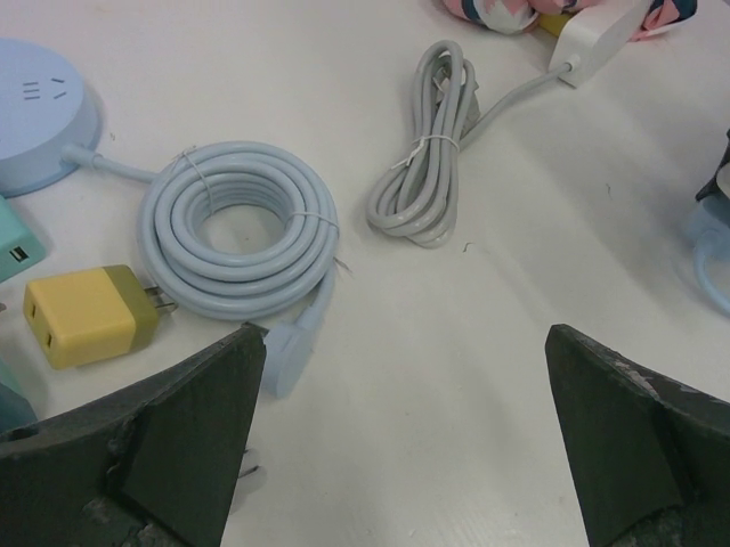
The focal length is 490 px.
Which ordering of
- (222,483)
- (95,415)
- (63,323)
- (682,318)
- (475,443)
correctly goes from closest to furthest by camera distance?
(95,415) → (222,483) → (63,323) → (475,443) → (682,318)

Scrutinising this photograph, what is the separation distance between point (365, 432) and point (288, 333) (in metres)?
0.065

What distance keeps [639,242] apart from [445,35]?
0.253 m

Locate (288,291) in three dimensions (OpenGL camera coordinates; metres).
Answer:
(-0.040, -0.009, -0.263)

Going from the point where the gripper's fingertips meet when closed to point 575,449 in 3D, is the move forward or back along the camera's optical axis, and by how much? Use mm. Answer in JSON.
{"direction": "back", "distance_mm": 29}

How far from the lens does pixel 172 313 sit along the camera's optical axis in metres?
0.278

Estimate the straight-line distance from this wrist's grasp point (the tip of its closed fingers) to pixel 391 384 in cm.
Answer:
12.7

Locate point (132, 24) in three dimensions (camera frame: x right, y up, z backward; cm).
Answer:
(-17.9, 19.4, -39.9)

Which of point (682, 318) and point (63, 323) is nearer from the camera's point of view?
point (63, 323)

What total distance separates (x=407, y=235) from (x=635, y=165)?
21.8 cm

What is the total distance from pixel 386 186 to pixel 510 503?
20.1 cm

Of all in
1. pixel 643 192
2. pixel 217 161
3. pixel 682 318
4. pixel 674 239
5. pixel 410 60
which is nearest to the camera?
pixel 217 161

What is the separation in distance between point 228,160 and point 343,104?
12.9 centimetres

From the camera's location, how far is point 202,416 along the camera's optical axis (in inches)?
4.29

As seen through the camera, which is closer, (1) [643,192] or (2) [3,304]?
(2) [3,304]

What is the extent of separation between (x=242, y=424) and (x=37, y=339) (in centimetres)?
18.7

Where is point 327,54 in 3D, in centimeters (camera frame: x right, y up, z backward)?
(-3.0, 18.0, -40.8)

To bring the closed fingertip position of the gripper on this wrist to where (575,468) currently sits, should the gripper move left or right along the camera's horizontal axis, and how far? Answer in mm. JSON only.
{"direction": "right", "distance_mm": 41}

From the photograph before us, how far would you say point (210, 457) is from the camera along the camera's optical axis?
0.370ft

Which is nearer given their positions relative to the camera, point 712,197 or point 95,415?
point 95,415

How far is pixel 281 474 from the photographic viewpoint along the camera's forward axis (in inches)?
9.47

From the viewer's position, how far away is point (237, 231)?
31.1 centimetres

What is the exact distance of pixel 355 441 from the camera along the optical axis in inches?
9.91

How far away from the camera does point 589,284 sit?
317 millimetres

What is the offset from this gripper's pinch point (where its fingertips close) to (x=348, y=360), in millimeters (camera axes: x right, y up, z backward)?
(-21, -29, -125)

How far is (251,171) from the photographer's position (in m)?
0.288

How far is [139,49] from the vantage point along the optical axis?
0.385m
